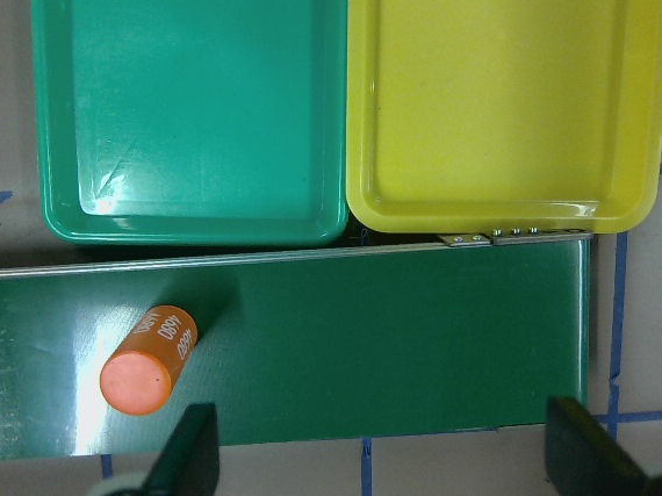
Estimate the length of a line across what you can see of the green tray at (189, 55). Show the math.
Actual span ≈ 24.9 cm
Edge pixels: (36, 91), (344, 91)
Apparent span = 344 − 36 = 308 px
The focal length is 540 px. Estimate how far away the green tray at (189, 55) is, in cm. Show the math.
Depth = focal length × actual span ÷ apparent span = 540 × 24.9 ÷ 308 = 43.7 cm
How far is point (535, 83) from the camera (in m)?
0.468
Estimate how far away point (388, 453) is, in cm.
51.3
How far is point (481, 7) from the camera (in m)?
0.456
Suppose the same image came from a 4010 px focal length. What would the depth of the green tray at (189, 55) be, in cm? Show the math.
Depth = focal length × actual span ÷ apparent span = 4010 × 24.9 ÷ 308 = 324.2 cm
